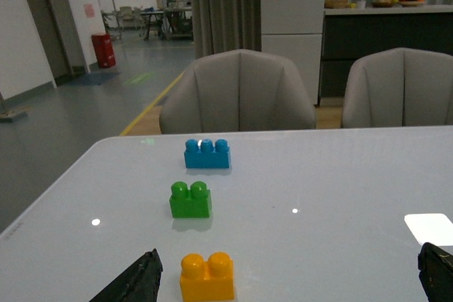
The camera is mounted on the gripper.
the yellow block near 207,277 width - 2.4 inches
the yellow block near 207,277 camera distance - 14.7 inches
